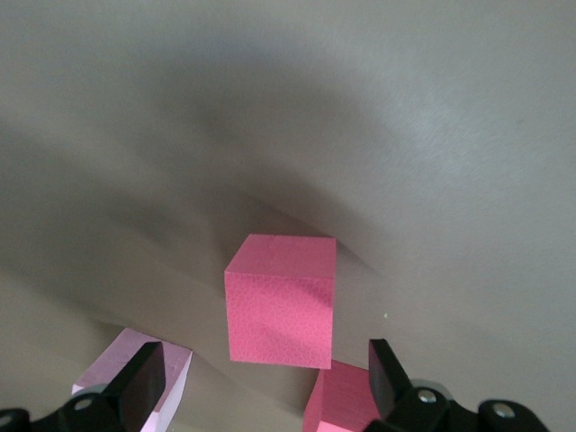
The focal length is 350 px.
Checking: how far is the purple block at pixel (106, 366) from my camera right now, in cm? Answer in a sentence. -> It's roughly 24.4 cm from the lens.
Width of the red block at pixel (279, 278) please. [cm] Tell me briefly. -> Just about 5.9 cm.
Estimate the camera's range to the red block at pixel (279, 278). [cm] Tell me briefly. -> Around 18.7 cm.
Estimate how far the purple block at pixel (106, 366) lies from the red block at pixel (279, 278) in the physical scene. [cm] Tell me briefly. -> Somewhere around 15.5 cm.
